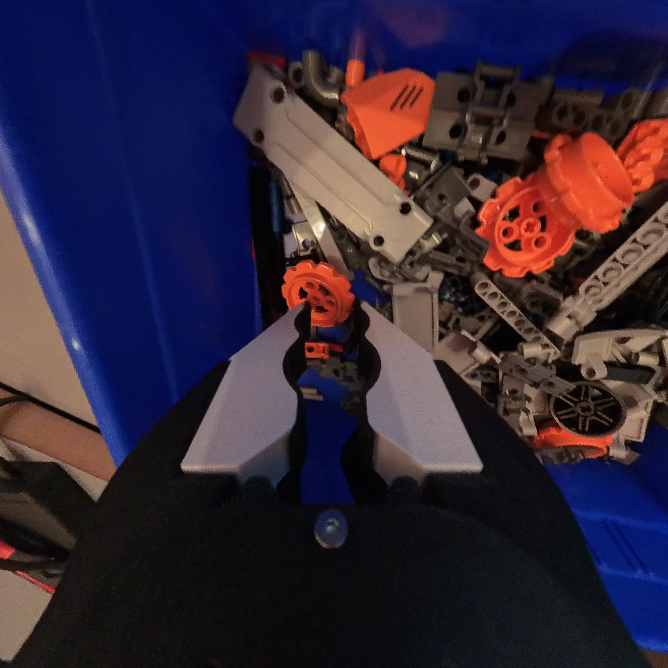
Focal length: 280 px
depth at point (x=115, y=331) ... 8.2 centimetres
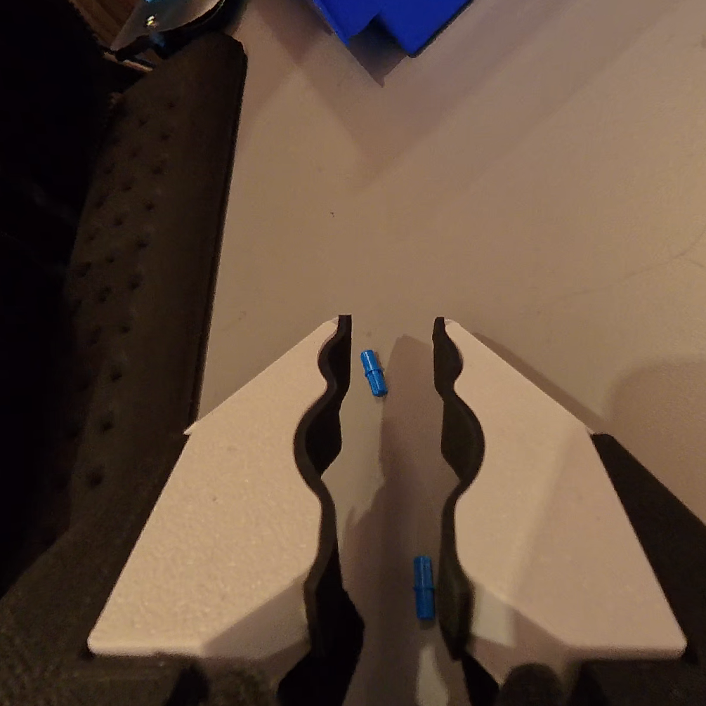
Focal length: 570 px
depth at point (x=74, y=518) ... 22.2 centimetres
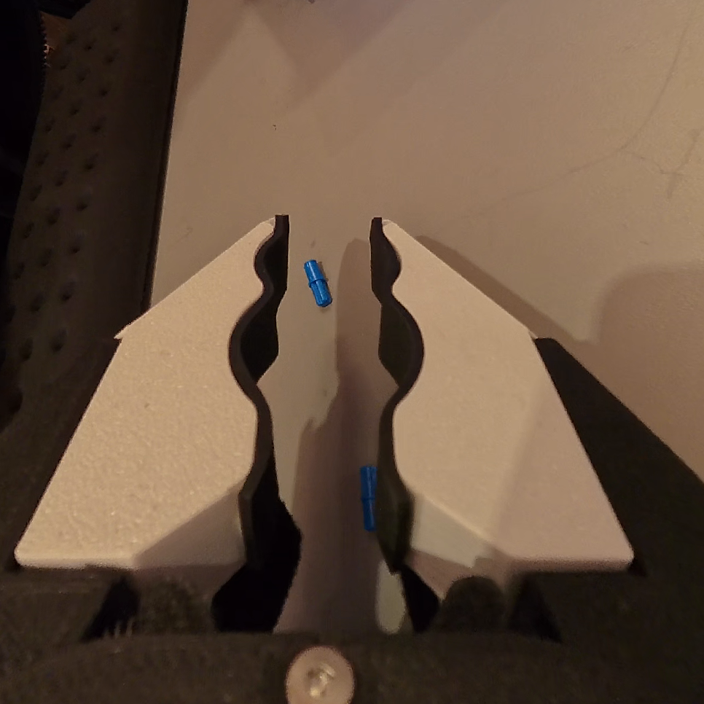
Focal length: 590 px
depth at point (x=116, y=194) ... 24.2 centimetres
